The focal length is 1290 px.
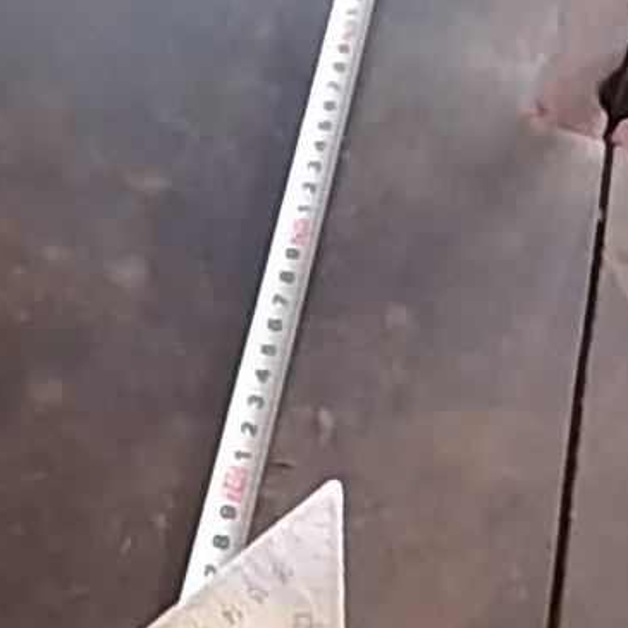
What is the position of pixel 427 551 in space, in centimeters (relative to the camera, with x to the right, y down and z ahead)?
(3.5, 7.3, 40.4)

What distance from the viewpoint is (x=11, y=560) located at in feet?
1.287

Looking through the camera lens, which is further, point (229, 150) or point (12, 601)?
point (229, 150)

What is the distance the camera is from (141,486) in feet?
1.333

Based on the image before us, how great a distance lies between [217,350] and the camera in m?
0.435

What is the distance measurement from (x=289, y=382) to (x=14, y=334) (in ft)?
0.314

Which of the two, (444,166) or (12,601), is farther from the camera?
(444,166)

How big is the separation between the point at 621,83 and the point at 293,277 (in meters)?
0.164

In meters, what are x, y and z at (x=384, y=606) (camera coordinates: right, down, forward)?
(0.021, 0.088, 0.393)

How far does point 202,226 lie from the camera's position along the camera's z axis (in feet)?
1.523

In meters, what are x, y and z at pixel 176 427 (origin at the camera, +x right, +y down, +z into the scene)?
(-0.045, 0.037, 0.417)

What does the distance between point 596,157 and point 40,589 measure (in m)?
0.259

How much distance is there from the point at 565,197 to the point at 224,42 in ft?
0.488

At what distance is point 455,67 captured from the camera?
0.515 meters

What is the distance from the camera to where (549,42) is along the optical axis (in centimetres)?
52.6

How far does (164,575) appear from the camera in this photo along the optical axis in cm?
39.1

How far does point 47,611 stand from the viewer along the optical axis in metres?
0.384

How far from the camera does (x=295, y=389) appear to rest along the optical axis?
1.411 ft

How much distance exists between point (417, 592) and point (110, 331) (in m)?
0.135

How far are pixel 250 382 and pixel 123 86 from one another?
0.145 metres
